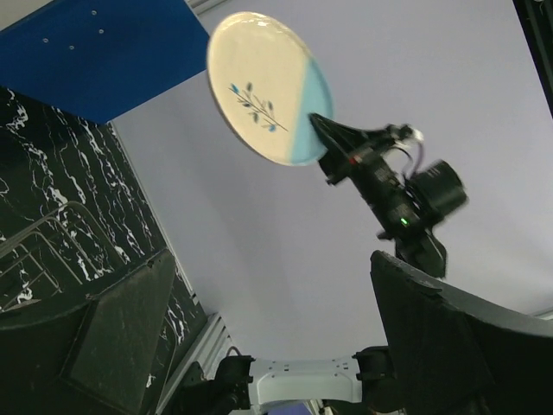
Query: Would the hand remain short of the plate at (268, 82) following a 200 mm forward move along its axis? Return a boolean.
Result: True
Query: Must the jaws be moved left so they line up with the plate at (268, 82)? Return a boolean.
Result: True
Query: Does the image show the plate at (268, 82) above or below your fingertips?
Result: Above
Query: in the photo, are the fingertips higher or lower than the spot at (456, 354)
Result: Higher
